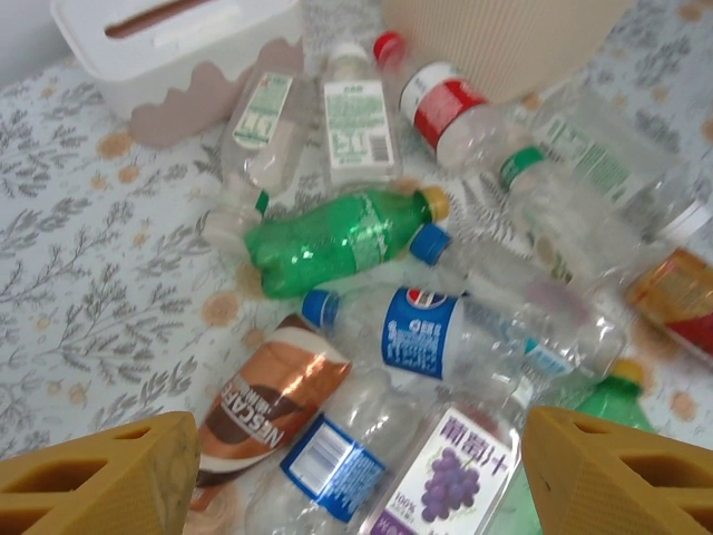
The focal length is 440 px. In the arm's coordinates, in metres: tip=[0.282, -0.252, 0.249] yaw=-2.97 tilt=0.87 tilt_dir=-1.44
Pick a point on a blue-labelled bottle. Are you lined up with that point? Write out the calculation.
Blue-labelled bottle: pixel (430, 332)
Going straight down, the gripper lands at: (352, 452)
Gap right in the image ~ 0.051 m
Gap up in the image ~ 0.069 m
Image right, in the arm's axes = (cos(yaw), sin(yaw)) = (cos(-2.97), sin(-2.97)) = (-0.985, -0.171)
Image up, in the arm's axes = (-sin(yaw), cos(yaw)) = (0.171, -0.985)
Move = gap right * image right + gap up * image up = 0.051 * (-0.985, -0.171) + 0.069 * (0.171, -0.985) = (-0.038, -0.077) m
New position = tip + move = (0.282, -0.252) + (-0.038, -0.077) = (0.244, -0.329) m
Length of the move = sqrt((-0.038)**2 + (-0.077)**2) = 0.086 m
Lined up (within 0.02 m)? 0.086 >= 0.02, so no
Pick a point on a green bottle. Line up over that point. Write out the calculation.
Green bottle: pixel (335, 239)
Going straight down, the gripper lands at: (352, 452)
Gap right in the image ~ -0.010 m
Gap up in the image ~ 0.144 m
Image right, in the arm's axes = (cos(yaw), sin(yaw)) = (cos(-2.97), sin(-2.97)) = (-0.985, -0.171)
Image up, in the arm's axes = (-sin(yaw), cos(yaw)) = (0.171, -0.985)
Move = gap right * image right + gap up * image up = -0.010 * (-0.985, -0.171) + 0.144 * (0.171, -0.985) = (0.034, -0.140) m
New position = tip + move = (0.282, -0.252) + (0.034, -0.140) = (0.316, -0.392) m
Length of the move = sqrt(0.034**2 + (-0.140)**2) = 0.144 m
Lined up to begin with (within 0.02 m)? 0.144 >= 0.02, so no
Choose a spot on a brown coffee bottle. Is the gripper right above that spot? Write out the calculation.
Brown coffee bottle: pixel (274, 402)
Going straight down, the gripper lands at: (352, 452)
Gap right in the image ~ -0.048 m
Gap up in the image ~ 0.029 m
Image right, in the arm's axes = (cos(yaw), sin(yaw)) = (cos(-2.97), sin(-2.97)) = (-0.985, -0.171)
Image up, in the arm's axes = (-sin(yaw), cos(yaw)) = (0.171, -0.985)
Move = gap right * image right + gap up * image up = -0.048 * (-0.985, -0.171) + 0.029 * (0.171, -0.985) = (0.052, -0.020) m
New position = tip + move = (0.282, -0.252) + (0.052, -0.020) = (0.334, -0.272) m
Length of the move = sqrt(0.052**2 + (-0.020)**2) = 0.056 m
Lined up (within 0.02 m)? 0.056 >= 0.02, so no
